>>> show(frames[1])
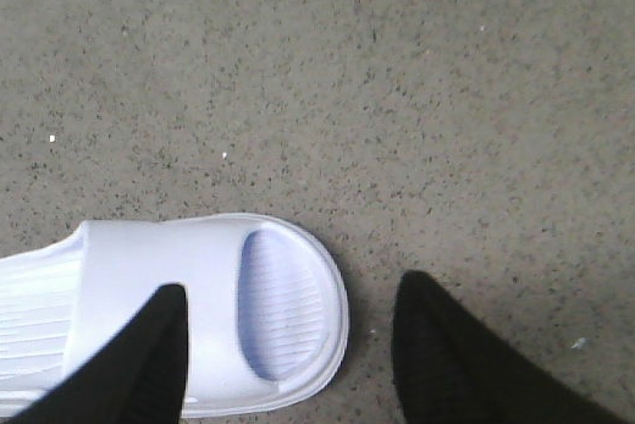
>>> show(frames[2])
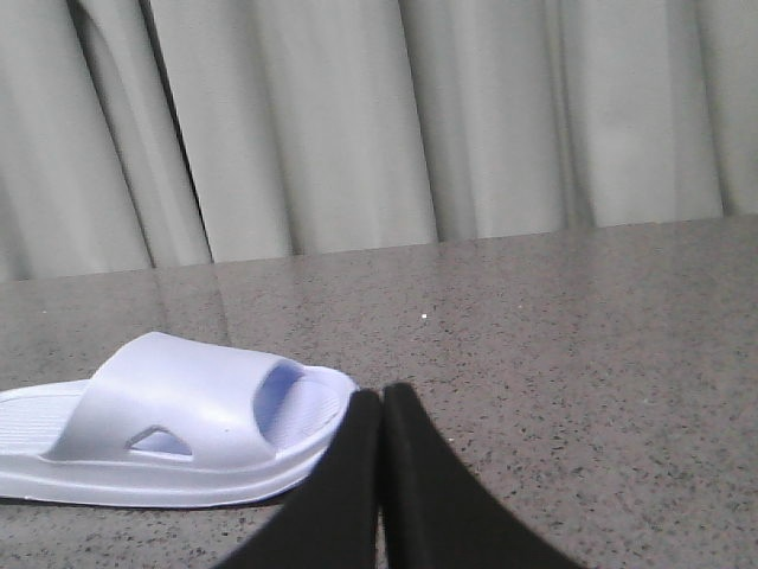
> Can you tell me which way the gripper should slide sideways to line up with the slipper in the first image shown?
left
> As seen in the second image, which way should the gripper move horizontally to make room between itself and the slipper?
right
